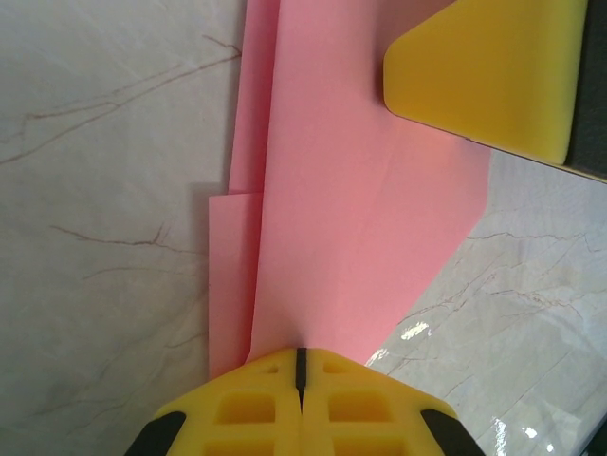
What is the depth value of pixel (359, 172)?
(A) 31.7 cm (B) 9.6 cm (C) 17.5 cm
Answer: (B)
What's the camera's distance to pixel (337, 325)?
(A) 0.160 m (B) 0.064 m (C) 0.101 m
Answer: (C)
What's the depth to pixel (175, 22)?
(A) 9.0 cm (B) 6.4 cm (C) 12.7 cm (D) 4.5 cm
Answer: (B)
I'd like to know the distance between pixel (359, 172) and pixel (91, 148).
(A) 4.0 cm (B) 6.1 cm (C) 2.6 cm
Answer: (B)
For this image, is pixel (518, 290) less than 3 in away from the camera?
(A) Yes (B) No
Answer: (B)
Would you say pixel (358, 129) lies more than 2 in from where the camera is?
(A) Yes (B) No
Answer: (A)
